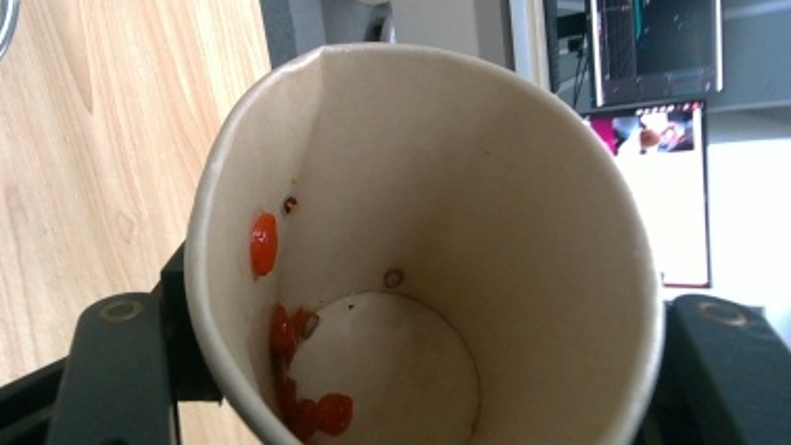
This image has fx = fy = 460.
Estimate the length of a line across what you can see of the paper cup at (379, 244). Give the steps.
True size: about 7.2 cm
Endpoints: (188, 244), (648, 244)
Apparent size = 648 - 188 = 460 px
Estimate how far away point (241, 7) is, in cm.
39.5
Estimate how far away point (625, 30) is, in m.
1.45
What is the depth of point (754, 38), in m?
1.53
